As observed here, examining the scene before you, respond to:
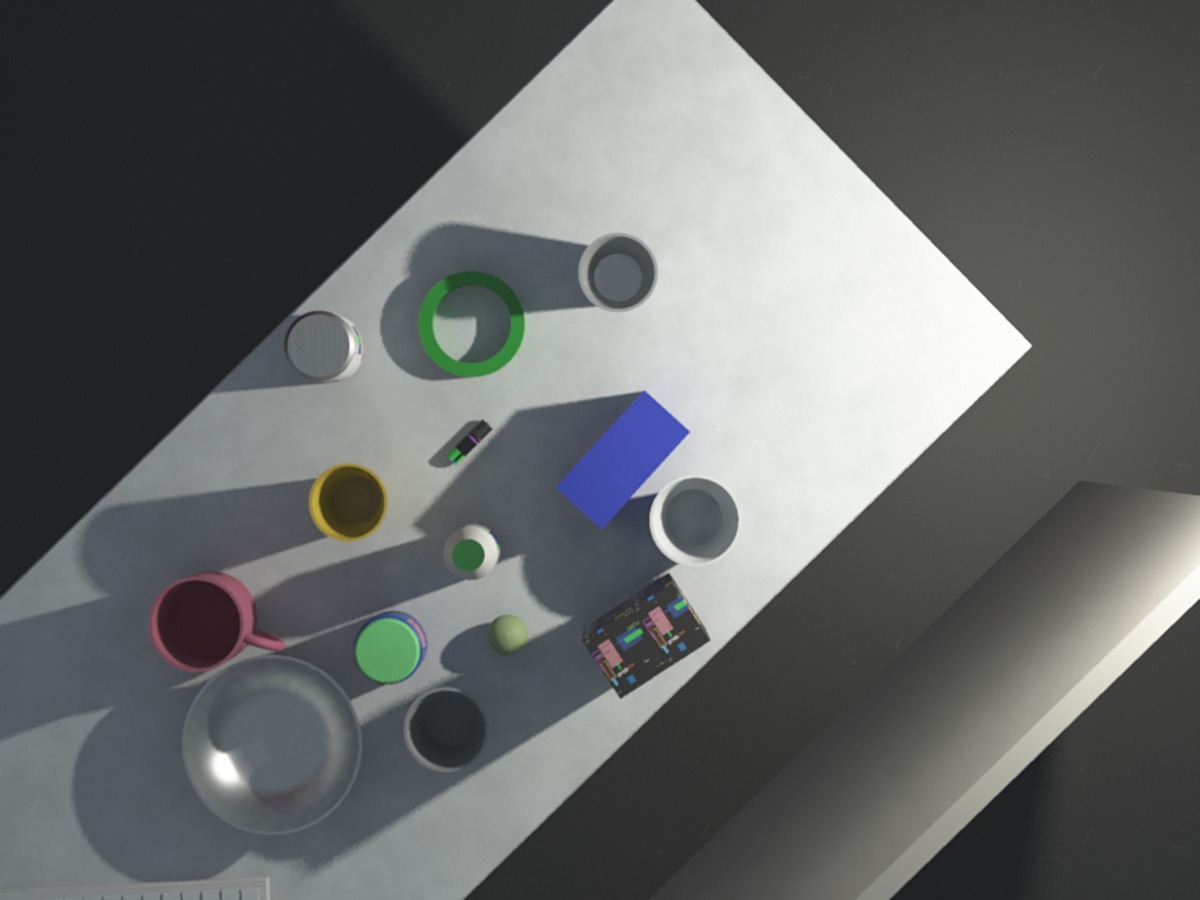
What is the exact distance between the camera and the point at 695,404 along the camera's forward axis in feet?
10.06

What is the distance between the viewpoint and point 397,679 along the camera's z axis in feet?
9.74

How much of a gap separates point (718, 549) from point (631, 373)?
197 mm

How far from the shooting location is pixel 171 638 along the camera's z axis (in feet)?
10.01

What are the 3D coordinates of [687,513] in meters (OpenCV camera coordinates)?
(0.085, 0.061, 3.063)

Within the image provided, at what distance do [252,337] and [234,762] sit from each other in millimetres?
860

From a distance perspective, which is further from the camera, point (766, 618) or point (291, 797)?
point (766, 618)

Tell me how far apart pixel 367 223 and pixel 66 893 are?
3.435 feet

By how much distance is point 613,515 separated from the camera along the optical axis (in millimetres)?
2976

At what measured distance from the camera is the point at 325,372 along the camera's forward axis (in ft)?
9.66

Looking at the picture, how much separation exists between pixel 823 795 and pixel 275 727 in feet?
2.09

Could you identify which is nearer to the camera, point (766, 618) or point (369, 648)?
point (369, 648)

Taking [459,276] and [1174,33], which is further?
[1174,33]

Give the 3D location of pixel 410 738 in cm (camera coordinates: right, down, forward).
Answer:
(-17.9, 27.2, 298.8)

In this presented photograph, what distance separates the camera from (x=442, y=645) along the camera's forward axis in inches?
120.82

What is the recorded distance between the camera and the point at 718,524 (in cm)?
306.3

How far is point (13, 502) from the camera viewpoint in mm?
3805
